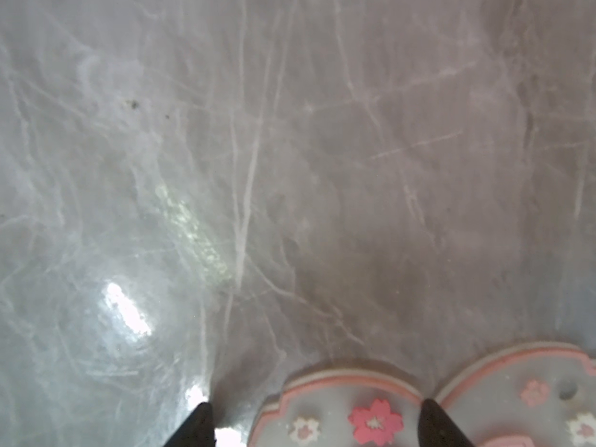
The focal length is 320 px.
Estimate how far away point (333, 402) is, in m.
0.098
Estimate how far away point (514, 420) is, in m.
0.099
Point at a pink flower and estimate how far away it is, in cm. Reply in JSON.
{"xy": [377, 423], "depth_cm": 9.8}
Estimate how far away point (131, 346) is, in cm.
9.5
